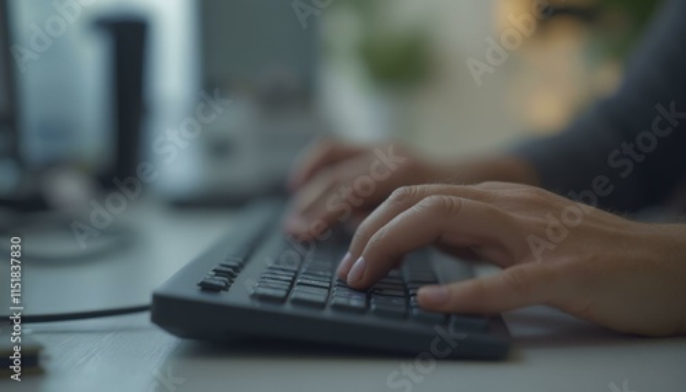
Input: Let me know the depth of the black keyboard. Use meters. A rough figure will do.
Output: around 0.52 m
